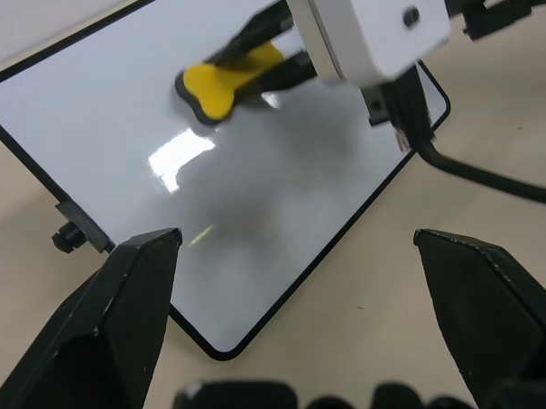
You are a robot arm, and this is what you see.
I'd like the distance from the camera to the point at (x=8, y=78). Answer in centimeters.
14.3 cm
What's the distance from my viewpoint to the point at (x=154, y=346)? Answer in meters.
0.080 m
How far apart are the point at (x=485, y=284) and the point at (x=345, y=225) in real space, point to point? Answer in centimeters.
12.1 cm
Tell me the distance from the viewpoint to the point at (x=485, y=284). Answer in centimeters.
7.3 cm
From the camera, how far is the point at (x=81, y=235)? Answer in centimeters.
14.0 cm
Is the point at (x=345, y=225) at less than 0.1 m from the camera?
nope
